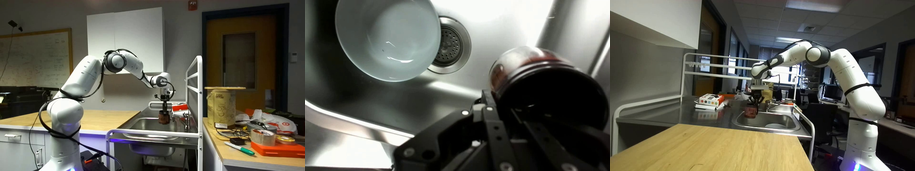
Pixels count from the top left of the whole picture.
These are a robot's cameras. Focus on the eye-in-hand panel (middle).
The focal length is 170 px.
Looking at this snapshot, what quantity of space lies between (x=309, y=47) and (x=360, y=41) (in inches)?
3.36

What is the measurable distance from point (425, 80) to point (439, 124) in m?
0.296

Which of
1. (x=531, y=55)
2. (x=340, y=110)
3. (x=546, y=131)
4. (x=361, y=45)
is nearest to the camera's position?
(x=546, y=131)

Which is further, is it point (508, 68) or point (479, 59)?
point (479, 59)

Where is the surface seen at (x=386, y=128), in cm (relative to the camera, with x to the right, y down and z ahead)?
(-10.8, 6.3, 26.1)

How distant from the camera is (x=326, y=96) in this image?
280 millimetres

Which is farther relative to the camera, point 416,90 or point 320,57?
point 416,90

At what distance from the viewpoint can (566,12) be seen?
309mm

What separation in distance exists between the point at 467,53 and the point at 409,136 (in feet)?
0.669

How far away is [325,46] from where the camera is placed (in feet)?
1.009

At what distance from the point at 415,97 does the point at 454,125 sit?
0.938 feet

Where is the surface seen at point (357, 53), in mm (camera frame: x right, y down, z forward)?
(-197, -64, 339)

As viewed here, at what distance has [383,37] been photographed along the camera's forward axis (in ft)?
1.203

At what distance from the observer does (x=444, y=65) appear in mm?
381

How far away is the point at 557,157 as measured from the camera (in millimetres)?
74

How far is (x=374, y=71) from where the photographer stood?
337mm

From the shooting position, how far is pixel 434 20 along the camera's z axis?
322mm
